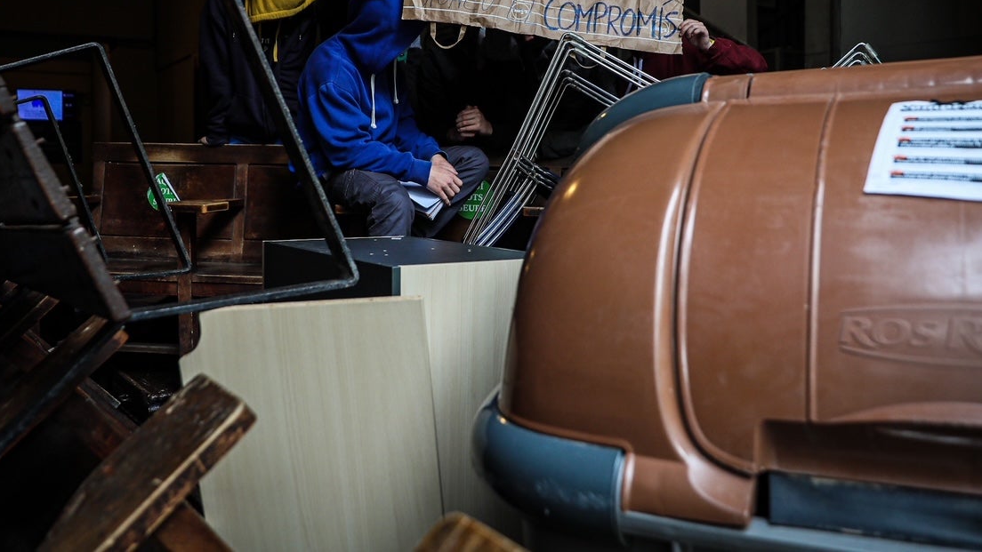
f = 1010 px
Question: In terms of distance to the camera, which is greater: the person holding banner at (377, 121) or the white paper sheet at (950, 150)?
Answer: person holding banner

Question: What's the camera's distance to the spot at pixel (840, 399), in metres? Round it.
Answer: 1.78

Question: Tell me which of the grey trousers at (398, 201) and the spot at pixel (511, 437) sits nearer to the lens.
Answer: spot at pixel (511, 437)

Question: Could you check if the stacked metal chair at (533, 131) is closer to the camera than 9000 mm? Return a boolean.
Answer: True

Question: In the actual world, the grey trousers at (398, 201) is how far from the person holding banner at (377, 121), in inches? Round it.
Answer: 16

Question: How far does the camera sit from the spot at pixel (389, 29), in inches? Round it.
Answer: 161

